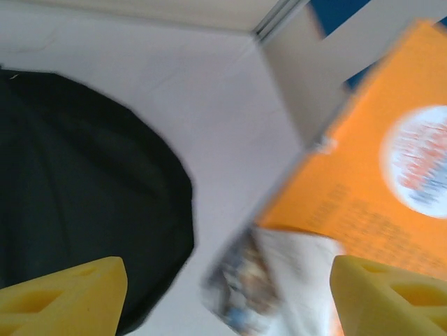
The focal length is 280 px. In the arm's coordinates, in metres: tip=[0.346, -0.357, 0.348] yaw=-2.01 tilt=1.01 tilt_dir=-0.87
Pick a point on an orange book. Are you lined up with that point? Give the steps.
Orange book: pixel (377, 175)
Going straight down, the gripper lands at: (85, 286)
Error right in the image ≈ 0.064 m
Error up in the image ≈ 0.039 m
Image right, in the arm's axes = (cos(yaw), sin(yaw)) = (cos(-2.01), sin(-2.01)) = (-0.425, -0.905)
Image up, in the arm's axes = (-sin(yaw), cos(yaw)) = (0.905, -0.425)
Move = error right × image right + error up × image up = 0.064 × (-0.425, -0.905) + 0.039 × (0.905, -0.425) = (0.008, -0.074) m
Target = tip + move = (0.346, -0.357) + (0.008, -0.074) = (0.354, -0.431) m
Length of the move = √(0.008² + (-0.074)²) = 0.074 m
Lined up (within 0.02 m)? 0.074 ≥ 0.02, so no
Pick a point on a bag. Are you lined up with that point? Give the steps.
Bag: pixel (84, 189)
Going straight down, the gripper lands at: (85, 286)
Error right in the image ≈ -0.031 m
Error up in the image ≈ 0.090 m
Image right, in the arm's axes = (cos(yaw), sin(yaw)) = (cos(-2.01), sin(-2.01)) = (-0.425, -0.905)
Image up, in the arm's axes = (-sin(yaw), cos(yaw)) = (0.905, -0.425)
Move = error right × image right + error up × image up = -0.031 × (-0.425, -0.905) + 0.090 × (0.905, -0.425) = (0.095, -0.010) m
Target = tip + move = (0.346, -0.357) + (0.095, -0.010) = (0.441, -0.367) m
Length of the move = √(0.095² + (-0.010)²) = 0.096 m
Lined up (within 0.02 m)? 0.096 ≥ 0.02, so no
